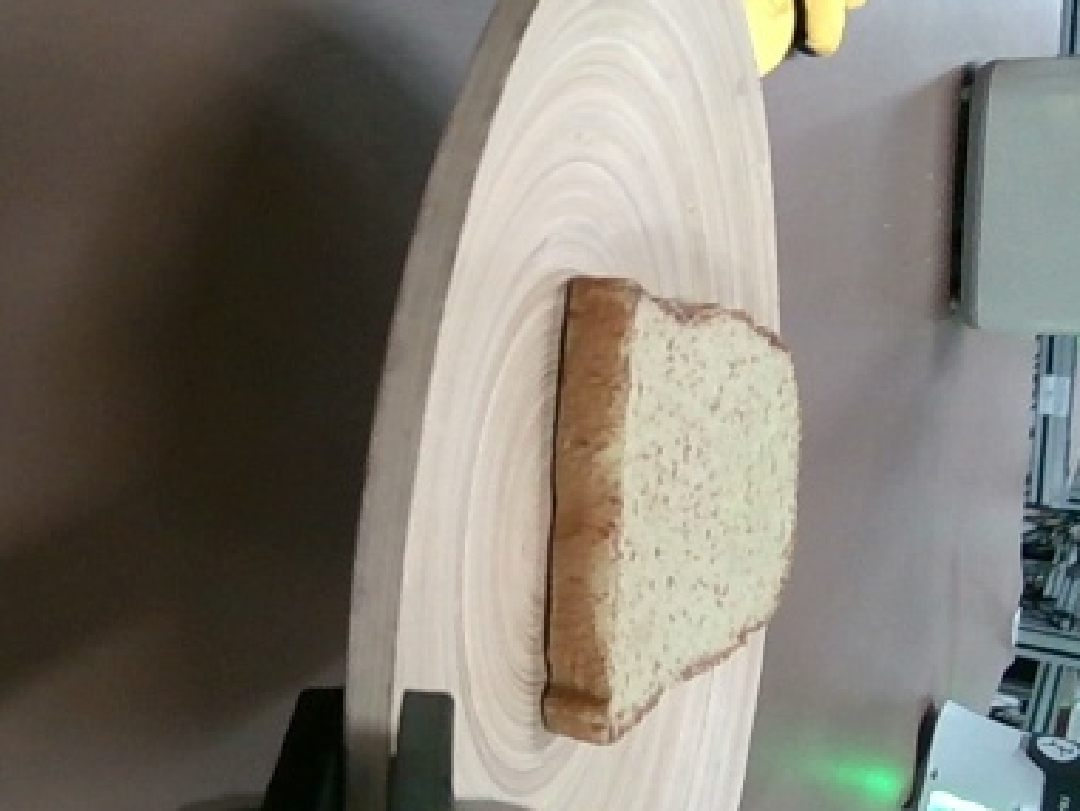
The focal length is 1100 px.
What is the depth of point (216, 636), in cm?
26.9
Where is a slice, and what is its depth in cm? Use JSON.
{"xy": [678, 421], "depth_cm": 28.2}
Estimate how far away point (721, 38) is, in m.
0.296
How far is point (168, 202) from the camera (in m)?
0.244
